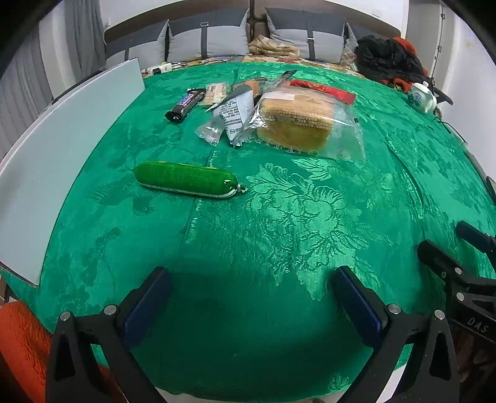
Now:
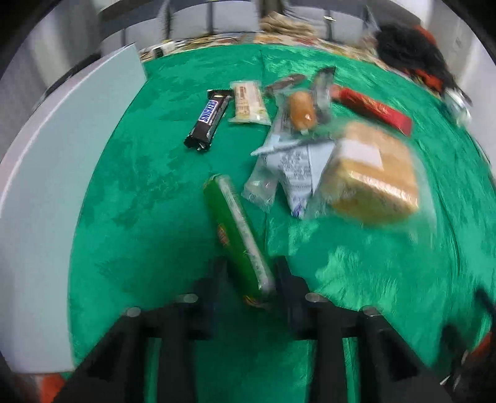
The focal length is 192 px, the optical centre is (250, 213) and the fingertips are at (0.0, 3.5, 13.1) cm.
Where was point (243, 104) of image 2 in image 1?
[211, 94]
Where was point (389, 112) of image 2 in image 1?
[332, 90]
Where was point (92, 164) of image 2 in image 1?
[98, 139]
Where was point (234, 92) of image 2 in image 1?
[206, 90]
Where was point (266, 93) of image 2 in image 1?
[230, 88]
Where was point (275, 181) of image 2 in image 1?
[221, 127]
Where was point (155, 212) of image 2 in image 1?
[138, 155]
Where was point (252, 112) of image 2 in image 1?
[215, 97]
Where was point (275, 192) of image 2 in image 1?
[221, 134]
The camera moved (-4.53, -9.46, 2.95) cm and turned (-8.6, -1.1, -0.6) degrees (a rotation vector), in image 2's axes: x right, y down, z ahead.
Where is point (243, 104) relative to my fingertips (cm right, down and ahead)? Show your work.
Same point in image 1: (211, 94)
Lens distortion: too large to triangulate
Depth ≈ 18.8 cm
Right of the camera ≈ -0.8 cm
Down from the camera ≈ -12.2 cm
From the fingertips = (right, down, depth) − fingertips = (-0.8, -12.2, 18.8) − (0.0, 3.5, 13.1) = (-0.8, -15.7, 5.7) cm
Between the fingers? no
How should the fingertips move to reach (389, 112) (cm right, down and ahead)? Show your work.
Same point in image 1: (332, 90)
Lens distortion: too large to triangulate
Depth ≈ 17.2 cm
Right of the camera ≈ 18.0 cm
Down from the camera ≈ -12.9 cm
From the fingertips = (right, down, depth) − fingertips = (18.0, -12.9, 17.2) − (0.0, 3.5, 13.1) = (18.0, -16.4, 4.1) cm
Between the fingers? no
